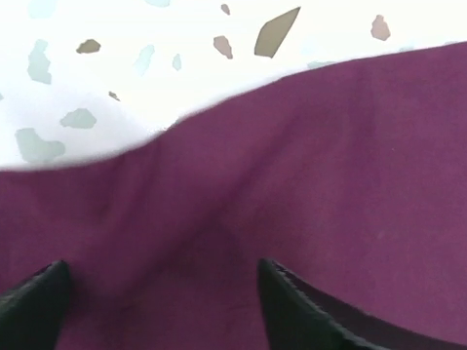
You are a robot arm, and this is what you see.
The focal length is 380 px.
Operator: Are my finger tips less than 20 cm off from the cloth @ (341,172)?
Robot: yes
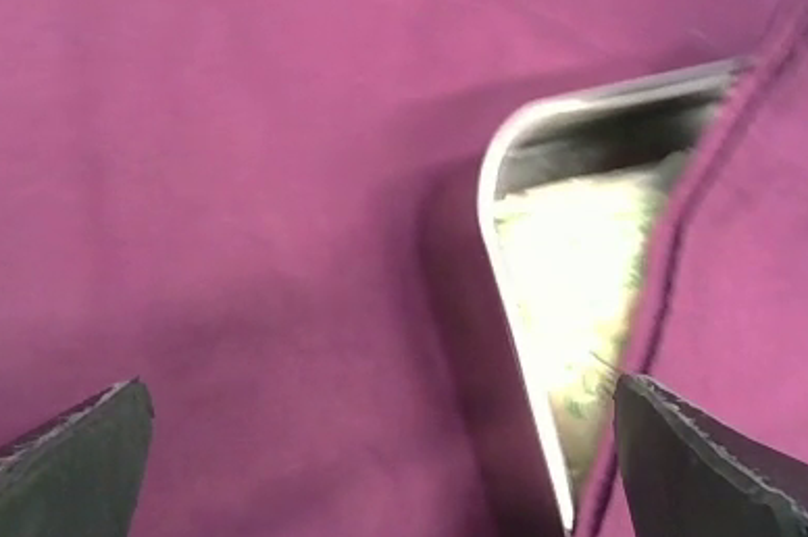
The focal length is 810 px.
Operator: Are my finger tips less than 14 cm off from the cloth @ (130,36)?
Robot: yes
